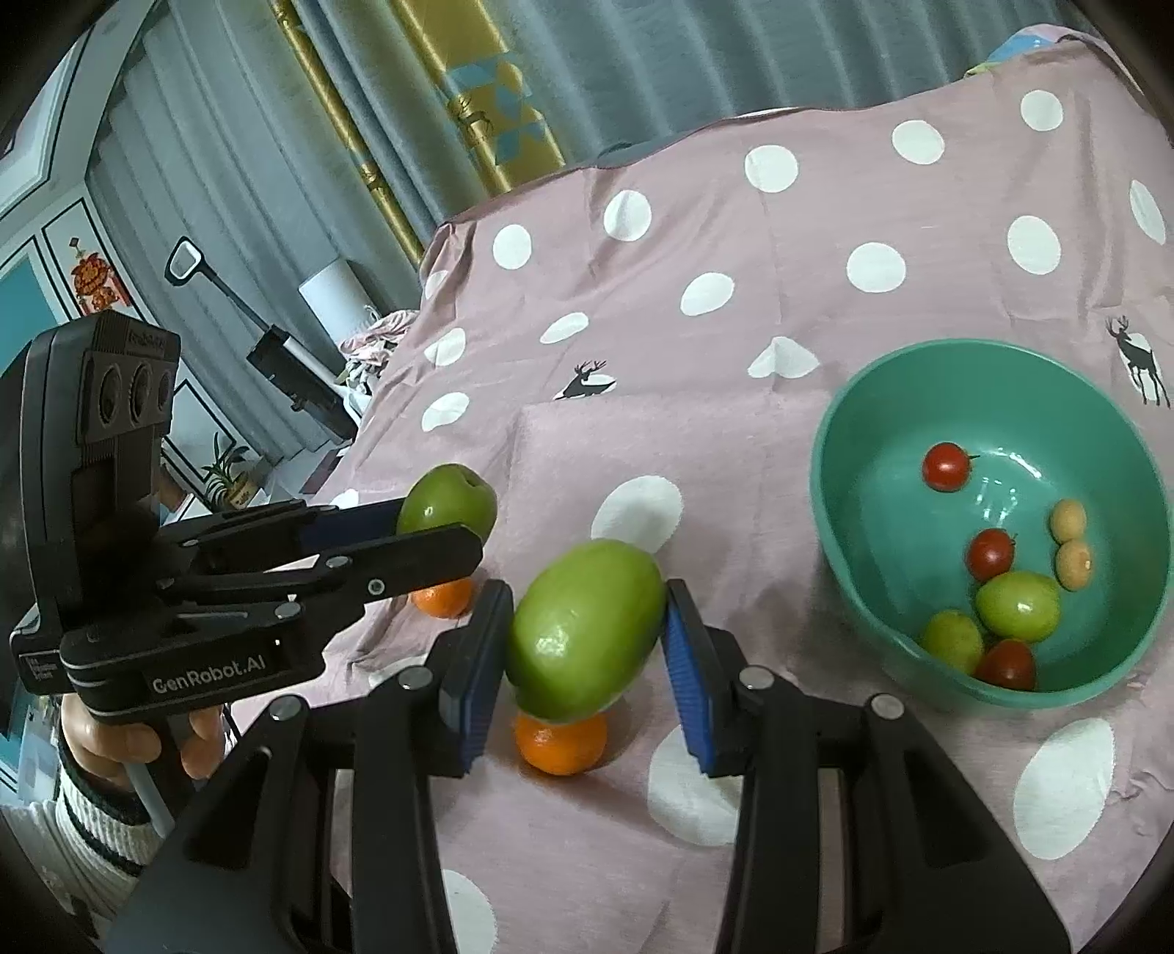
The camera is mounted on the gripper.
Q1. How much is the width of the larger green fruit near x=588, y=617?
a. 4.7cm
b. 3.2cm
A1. b

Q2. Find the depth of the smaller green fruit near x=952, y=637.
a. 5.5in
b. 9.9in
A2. a

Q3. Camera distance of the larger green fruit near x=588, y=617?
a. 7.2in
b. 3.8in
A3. b

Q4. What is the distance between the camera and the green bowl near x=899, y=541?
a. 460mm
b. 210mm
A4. b

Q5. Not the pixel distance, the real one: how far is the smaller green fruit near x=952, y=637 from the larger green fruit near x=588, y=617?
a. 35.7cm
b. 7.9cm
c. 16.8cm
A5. c

